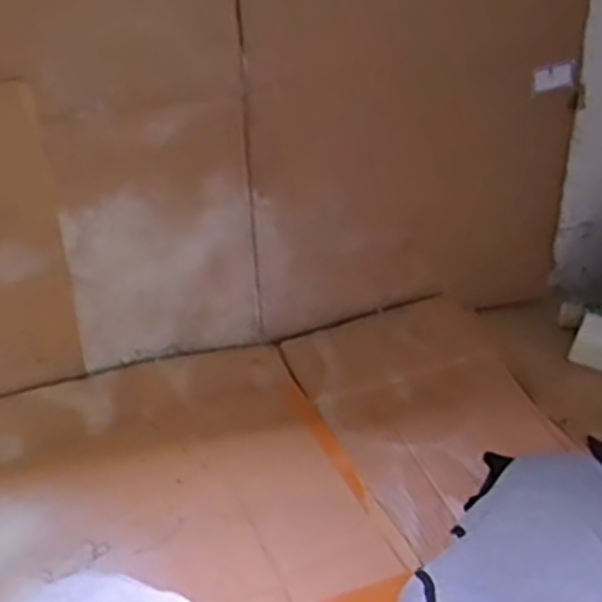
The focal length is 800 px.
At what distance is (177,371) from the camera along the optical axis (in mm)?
1136

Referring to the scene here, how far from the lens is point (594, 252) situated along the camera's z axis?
1.39m

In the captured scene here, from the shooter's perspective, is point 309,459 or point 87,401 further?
point 87,401

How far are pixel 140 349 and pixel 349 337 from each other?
0.31 meters

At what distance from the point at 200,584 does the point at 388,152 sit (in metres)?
0.71

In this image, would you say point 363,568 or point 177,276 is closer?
point 363,568

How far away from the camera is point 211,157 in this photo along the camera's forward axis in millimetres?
1063

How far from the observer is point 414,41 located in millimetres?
1170

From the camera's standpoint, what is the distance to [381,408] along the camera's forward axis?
1.08 metres

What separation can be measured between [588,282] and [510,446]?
20.22 inches

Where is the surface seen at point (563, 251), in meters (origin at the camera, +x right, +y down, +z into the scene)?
(0.448, -0.081, 1.418)

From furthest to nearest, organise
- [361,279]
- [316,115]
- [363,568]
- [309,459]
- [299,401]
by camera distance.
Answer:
[361,279], [316,115], [299,401], [309,459], [363,568]

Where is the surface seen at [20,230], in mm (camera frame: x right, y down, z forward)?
(-360, -90, 1020)

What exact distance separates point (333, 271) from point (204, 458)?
17.14 inches

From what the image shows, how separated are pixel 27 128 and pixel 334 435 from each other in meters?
0.54

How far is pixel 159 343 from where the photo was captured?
1.15 m

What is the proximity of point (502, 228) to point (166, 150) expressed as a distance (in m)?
0.56

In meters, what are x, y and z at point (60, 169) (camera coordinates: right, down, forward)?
(-0.303, -0.164, 1.010)

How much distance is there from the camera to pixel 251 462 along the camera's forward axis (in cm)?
96.7

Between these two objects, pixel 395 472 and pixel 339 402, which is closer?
pixel 395 472

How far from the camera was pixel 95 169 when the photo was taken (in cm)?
102.4

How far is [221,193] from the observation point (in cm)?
108.6

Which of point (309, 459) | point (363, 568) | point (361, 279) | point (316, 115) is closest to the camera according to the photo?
point (363, 568)
